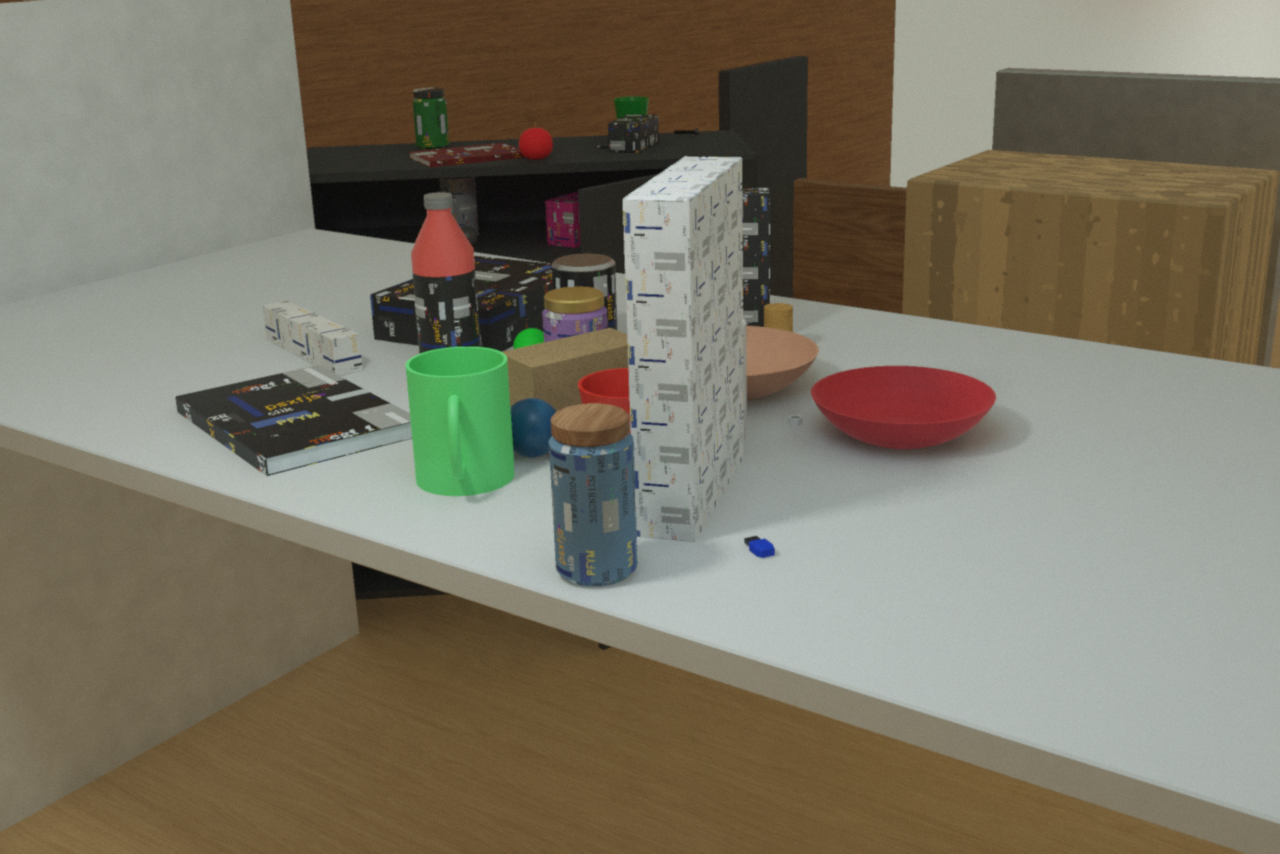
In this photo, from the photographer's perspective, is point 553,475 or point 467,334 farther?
point 467,334

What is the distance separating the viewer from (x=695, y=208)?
3.576ft

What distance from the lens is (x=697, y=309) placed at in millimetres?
1119

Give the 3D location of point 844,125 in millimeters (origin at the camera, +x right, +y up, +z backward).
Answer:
(852, 1256, -5908)

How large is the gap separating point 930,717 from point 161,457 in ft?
2.709

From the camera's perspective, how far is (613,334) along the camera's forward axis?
1.477 m

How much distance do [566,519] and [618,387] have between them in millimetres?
310

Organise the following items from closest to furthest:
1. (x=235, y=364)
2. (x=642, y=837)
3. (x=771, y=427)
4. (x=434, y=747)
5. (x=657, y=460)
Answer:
(x=657, y=460), (x=771, y=427), (x=235, y=364), (x=642, y=837), (x=434, y=747)

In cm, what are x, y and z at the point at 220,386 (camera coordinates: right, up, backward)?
(-45.5, 4.4, -153.7)

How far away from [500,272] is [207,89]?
690 millimetres

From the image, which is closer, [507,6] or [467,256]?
[467,256]

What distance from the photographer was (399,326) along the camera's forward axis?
172.7 centimetres

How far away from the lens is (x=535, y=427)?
1.326 meters

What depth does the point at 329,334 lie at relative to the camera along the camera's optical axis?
5.311ft

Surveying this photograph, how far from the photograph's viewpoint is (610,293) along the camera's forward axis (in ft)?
5.375

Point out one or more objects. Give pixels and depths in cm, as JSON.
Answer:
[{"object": "box", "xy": [685, 342], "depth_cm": 110.9}, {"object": "book", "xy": [295, 418], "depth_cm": 143.1}]

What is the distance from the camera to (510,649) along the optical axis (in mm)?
2599

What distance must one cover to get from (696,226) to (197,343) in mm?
894
